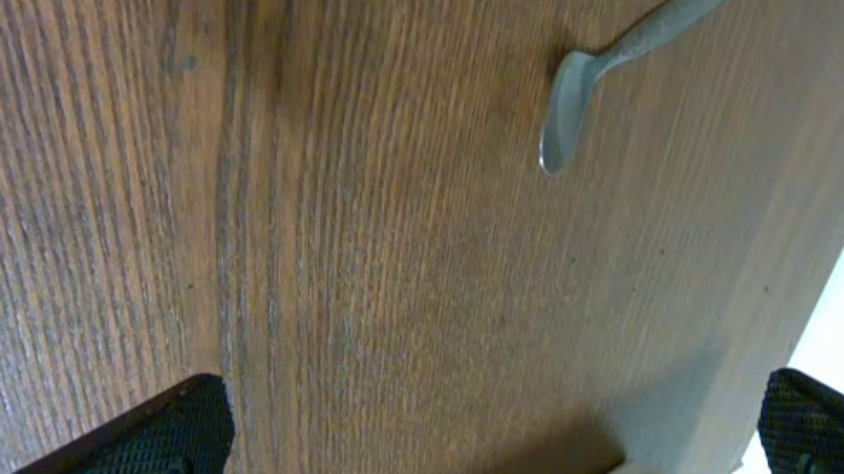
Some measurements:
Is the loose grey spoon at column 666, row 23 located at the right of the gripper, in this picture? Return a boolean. true
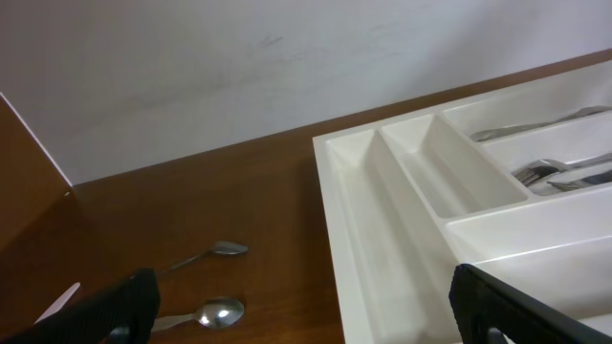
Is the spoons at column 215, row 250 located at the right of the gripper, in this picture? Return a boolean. false
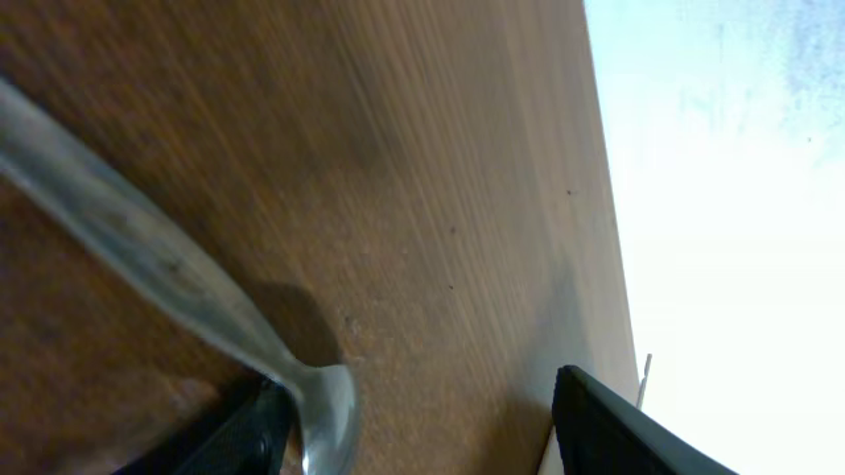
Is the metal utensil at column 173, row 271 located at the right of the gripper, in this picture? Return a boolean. false
